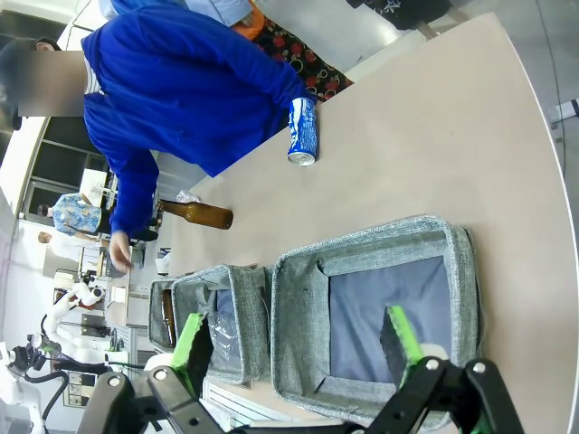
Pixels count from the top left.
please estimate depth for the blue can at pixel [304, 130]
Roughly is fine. Approximately 59 centimeters.
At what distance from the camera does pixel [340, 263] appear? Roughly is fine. Approximately 49 centimeters.
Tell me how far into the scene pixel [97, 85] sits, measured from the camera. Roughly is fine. Approximately 64 centimeters.
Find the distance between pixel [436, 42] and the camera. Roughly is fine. Approximately 42 centimeters.
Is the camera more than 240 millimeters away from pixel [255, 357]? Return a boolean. True
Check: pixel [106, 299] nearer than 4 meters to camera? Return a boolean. True
